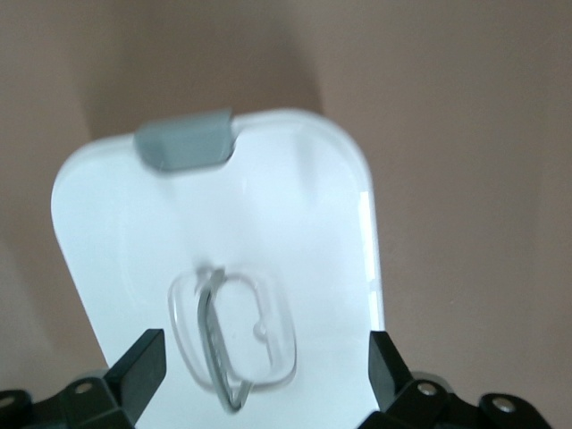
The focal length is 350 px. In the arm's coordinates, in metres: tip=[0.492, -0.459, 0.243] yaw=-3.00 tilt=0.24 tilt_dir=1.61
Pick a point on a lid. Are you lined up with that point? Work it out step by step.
Lid: pixel (239, 249)
Going straight down, the gripper lands at: (277, 260)
Gap right in the picture ≈ -0.028 m
Gap up in the picture ≈ 0.009 m
Picture right, in the arm's axes = (cos(yaw), sin(yaw)) = (cos(-3.00), sin(-3.00)) = (-0.990, -0.141)
Picture up, in the arm's axes = (-sin(yaw), cos(yaw)) = (0.141, -0.990)
Move = gap right × picture right + gap up × picture up = -0.028 × (-0.990, -0.141) + 0.009 × (0.141, -0.990) = (0.029, -0.005) m
New position = tip + move = (0.492, -0.459) + (0.029, -0.005) = (0.521, -0.464) m
Length of the move = √(0.029² + (-0.005)²) = 0.029 m
Lined up (within 0.02 m)? 0.029 ≥ 0.02, so no
